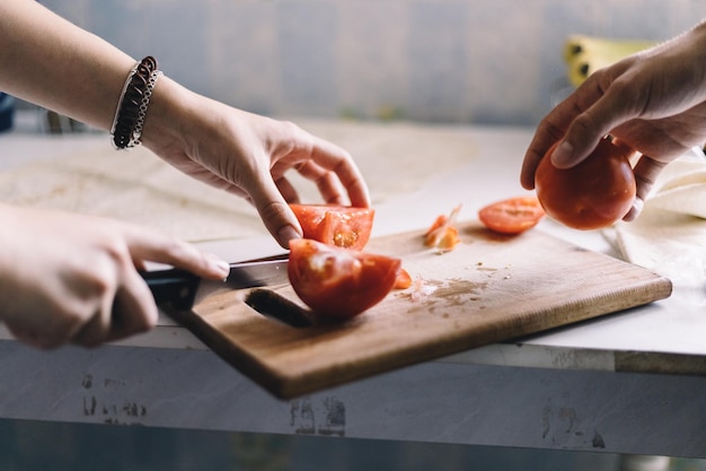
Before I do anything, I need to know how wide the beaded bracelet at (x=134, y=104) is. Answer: 2.1 centimeters.
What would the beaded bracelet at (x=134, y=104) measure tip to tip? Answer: 7.0 centimeters.
